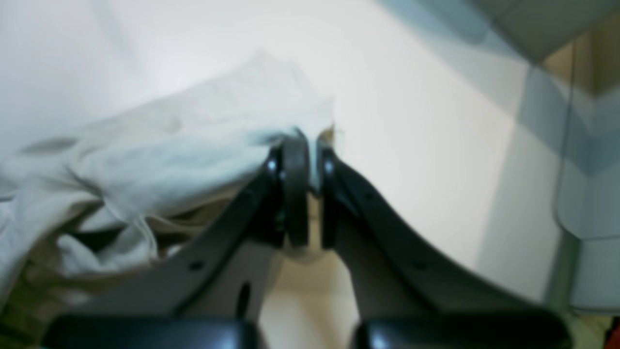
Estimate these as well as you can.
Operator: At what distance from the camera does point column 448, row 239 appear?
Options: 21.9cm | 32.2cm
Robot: 32.2cm
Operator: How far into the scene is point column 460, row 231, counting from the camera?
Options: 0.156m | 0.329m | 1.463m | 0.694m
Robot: 0.329m
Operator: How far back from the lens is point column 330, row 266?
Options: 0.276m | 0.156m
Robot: 0.276m
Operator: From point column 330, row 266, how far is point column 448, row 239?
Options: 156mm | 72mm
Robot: 156mm
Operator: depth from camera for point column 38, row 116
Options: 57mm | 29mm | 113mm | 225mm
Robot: 225mm
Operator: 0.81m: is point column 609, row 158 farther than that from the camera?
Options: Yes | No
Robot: No
